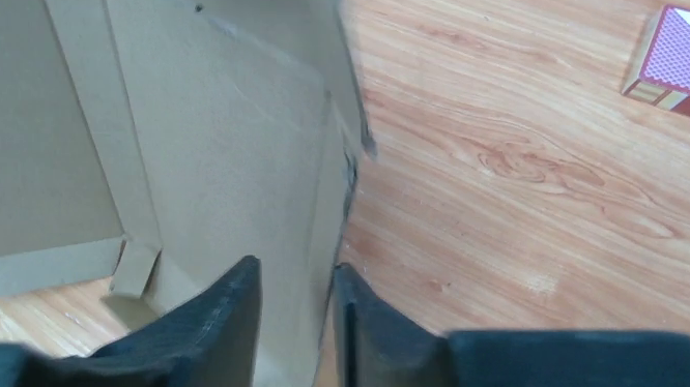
Does the paper box seen at (124,138) fall inside a 10 inches radius around the gripper's fingertips?
A) No
B) Yes
Answer:
B
is the cardboard strip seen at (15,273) too far away for the fingertips if they can only reach 4.3 inches?
A) No
B) Yes
Answer:
B
